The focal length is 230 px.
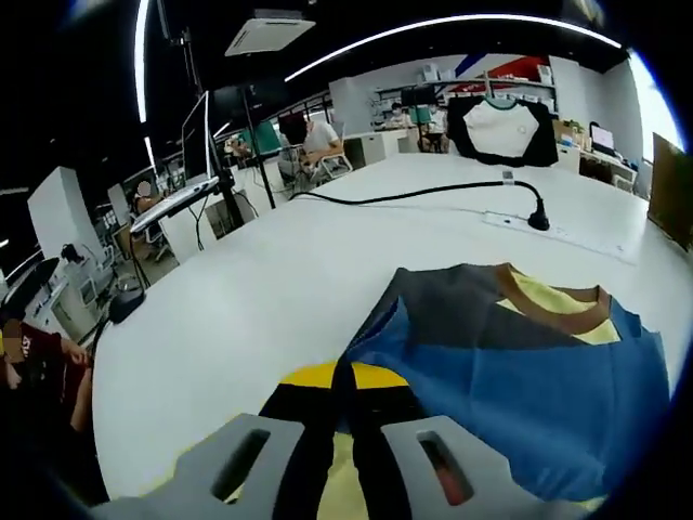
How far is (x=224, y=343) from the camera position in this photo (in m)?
0.187

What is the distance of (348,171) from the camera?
225.5cm

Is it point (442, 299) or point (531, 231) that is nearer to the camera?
point (442, 299)

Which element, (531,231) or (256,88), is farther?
(256,88)

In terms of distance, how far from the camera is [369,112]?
515.6 centimetres

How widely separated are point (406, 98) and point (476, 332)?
395.5cm

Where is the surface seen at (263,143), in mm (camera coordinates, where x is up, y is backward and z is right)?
(884, -1516, -621)

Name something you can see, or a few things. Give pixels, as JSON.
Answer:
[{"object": "black power cable", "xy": [421, 194]}]

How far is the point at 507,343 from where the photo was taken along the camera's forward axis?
12.3 centimetres

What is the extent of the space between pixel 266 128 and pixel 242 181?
569 mm

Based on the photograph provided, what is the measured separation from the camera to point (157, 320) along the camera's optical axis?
9.29 inches

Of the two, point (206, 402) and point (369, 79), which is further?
point (369, 79)

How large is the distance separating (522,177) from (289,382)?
666mm

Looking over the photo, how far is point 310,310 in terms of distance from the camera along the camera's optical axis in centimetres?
20.9

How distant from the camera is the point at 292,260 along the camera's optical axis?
0.964ft

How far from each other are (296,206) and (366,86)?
6.170 m

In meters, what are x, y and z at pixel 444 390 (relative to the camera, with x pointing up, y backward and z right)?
(-0.079, -0.110, 0.060)

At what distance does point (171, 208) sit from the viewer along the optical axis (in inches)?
16.61
